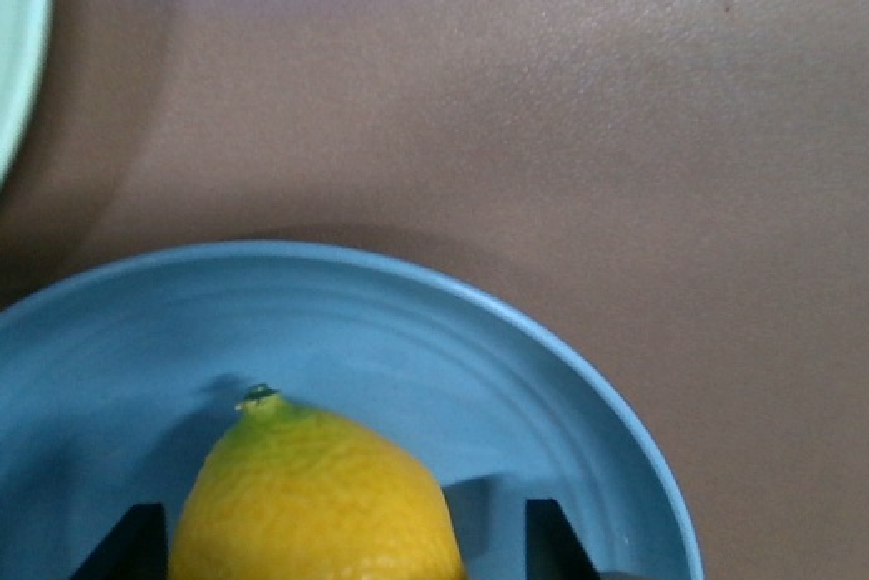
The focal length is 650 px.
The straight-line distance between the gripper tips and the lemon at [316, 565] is 0.060 m.
